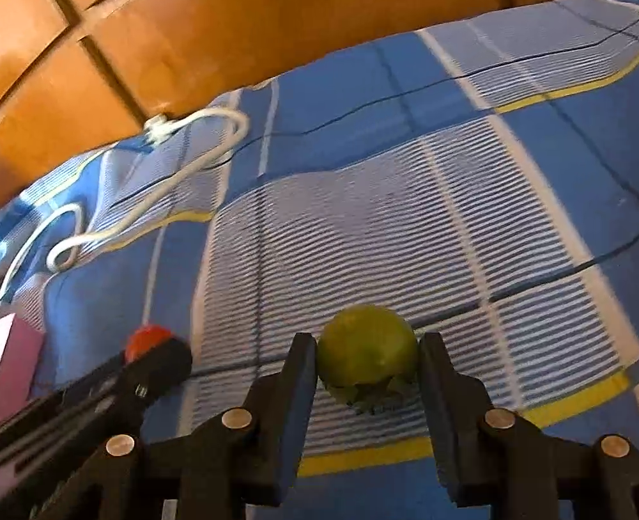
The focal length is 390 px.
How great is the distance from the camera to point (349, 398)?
0.383 feet

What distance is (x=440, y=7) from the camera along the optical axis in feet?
0.961

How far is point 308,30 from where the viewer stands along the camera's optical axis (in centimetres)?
31.4

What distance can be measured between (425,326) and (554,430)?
6.0 centimetres

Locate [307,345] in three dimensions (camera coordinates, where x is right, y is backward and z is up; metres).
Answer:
(-0.004, -0.114, -0.025)

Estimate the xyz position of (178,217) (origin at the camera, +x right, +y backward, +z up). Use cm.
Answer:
(-9.4, -24.9, 2.7)

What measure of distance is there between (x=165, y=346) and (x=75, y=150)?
14.39 inches

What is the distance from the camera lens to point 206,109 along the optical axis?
1.009ft

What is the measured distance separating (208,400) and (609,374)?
153 millimetres

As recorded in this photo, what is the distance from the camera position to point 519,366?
0.111 m

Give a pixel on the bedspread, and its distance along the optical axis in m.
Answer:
[567, 207], 0.136 m

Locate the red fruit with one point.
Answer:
[146, 340]

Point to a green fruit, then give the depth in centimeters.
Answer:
[368, 343], 11.2 centimeters

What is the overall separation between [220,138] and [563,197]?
23.3cm

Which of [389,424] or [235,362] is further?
[235,362]

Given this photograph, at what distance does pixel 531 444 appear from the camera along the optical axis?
0.212ft

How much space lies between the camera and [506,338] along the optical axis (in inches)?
4.71

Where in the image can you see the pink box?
[2,368]

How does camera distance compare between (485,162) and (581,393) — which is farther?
(485,162)

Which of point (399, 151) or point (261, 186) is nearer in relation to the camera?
point (399, 151)

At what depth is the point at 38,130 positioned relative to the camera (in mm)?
367
